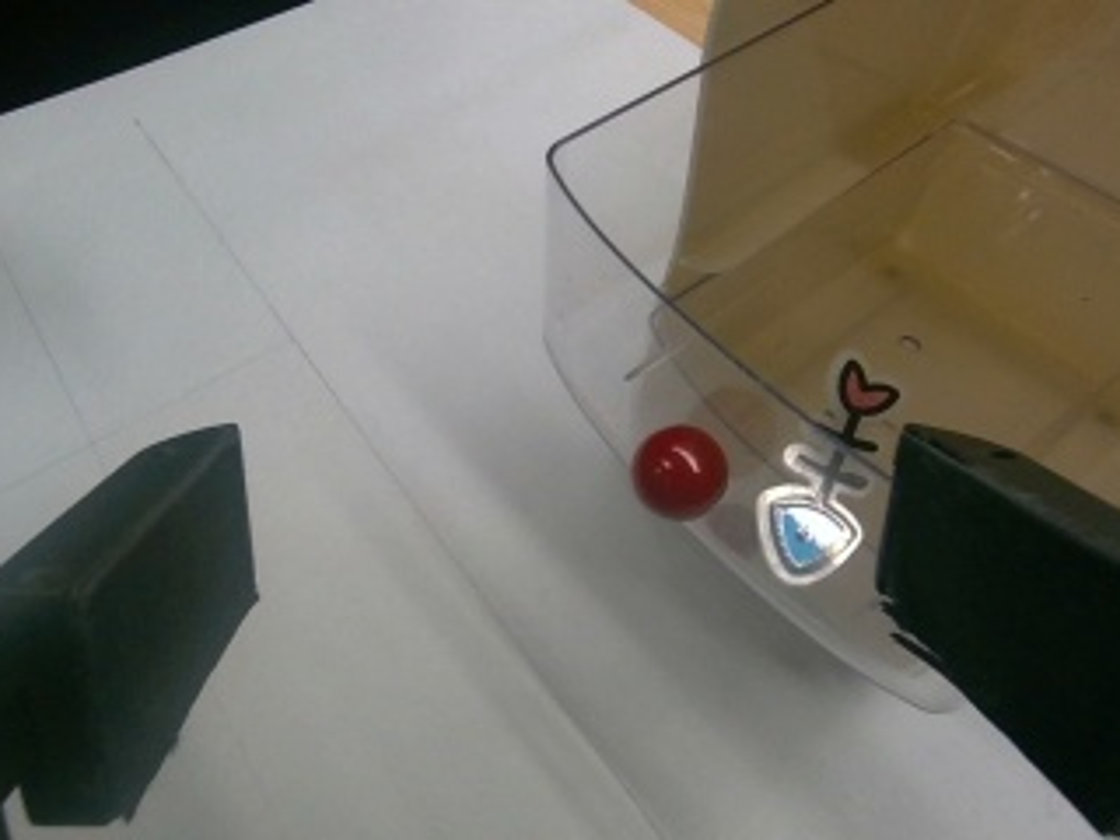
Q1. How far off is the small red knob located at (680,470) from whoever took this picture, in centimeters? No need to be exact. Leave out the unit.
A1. 13

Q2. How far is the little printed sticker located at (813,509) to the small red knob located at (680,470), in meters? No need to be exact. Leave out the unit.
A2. 0.05

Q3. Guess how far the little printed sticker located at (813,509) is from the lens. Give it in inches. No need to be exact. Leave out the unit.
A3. 6

